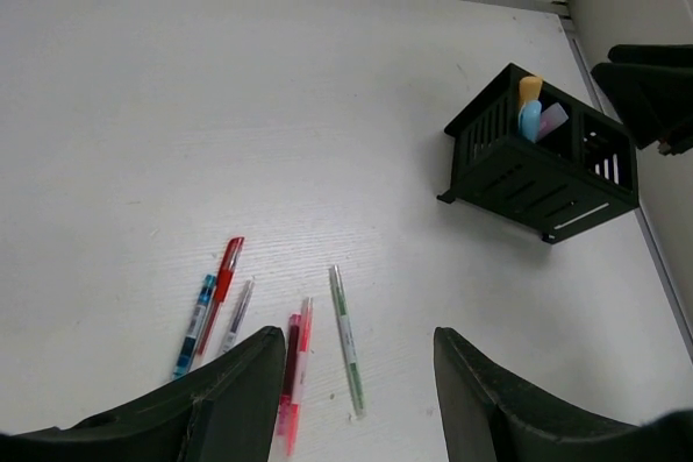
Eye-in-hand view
In a left-to-right mirrored copy of this picture, which half holds the black compartmented box at (562, 185): left or right?
A) left B) right
A)
If the centre marker had to be moved to sit on the blue highlighter at (530, 113), should the marker go left or right?
A) right B) left
A)
Is a small rightward camera yaw a good way to centre the red pen at (234, 249)?
A) no B) yes
A)
Swiping the blue pen at (205, 296) toward the gripper: right or left, from the camera's view?
A) right B) left
A)
In this frame rotated by 180 degrees, is the blue highlighter at (530, 113) to the right or left of the marker at (306, 322)?
A) left B) right
A)
Which side of the red pen at (234, 249) do I put my fingers on to slide it closer to the gripper, right or left, in the camera view?
A) right B) left
B)
